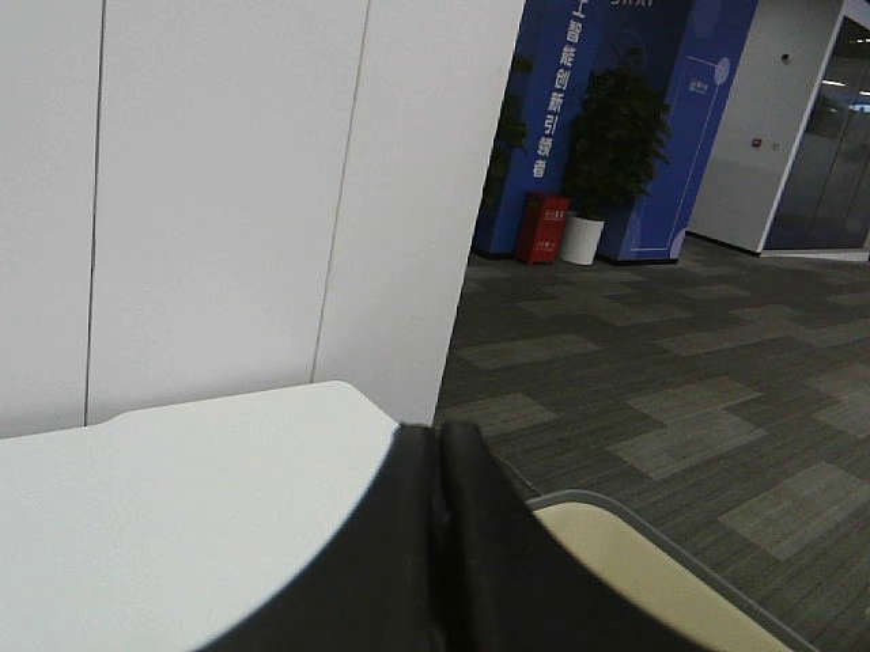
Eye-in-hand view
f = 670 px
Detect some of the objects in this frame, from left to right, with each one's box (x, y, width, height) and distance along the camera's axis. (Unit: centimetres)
1. white partition panel: [0, 0, 102, 437], 84.6 cm
2. white partition panel: [88, 0, 278, 422], 103.1 cm
3. white partition panel: [315, 0, 208, 421], 128.0 cm
4. blue display panel: [473, 0, 284, 261], 565.8 cm
5. beige bin: [530, 492, 286, 160], 65.2 cm
6. green potted plant: [560, 49, 110, 216], 537.0 cm

